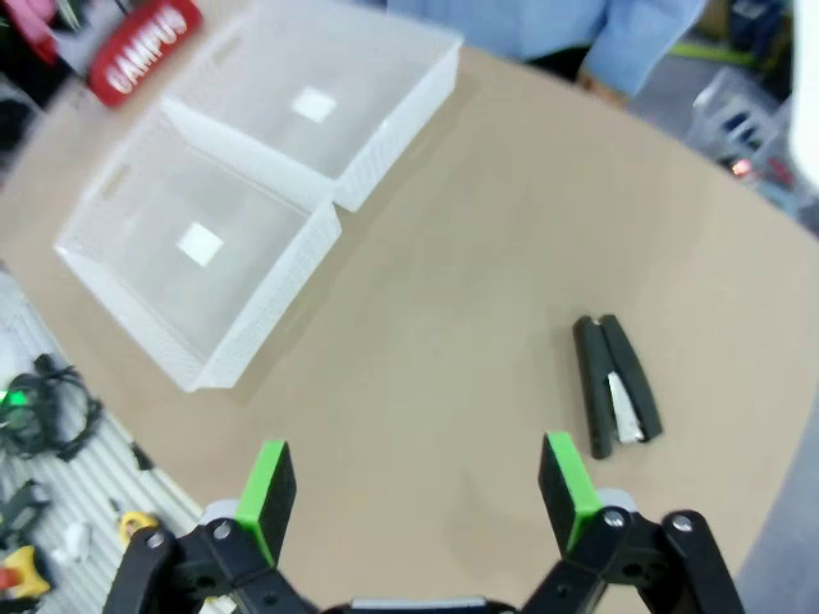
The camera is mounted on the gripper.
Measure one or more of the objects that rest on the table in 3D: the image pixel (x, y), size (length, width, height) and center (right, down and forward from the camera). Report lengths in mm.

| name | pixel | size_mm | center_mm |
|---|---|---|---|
| black stapler | [620, 402] | [114, 61, 29] | [170, 64, 366] |

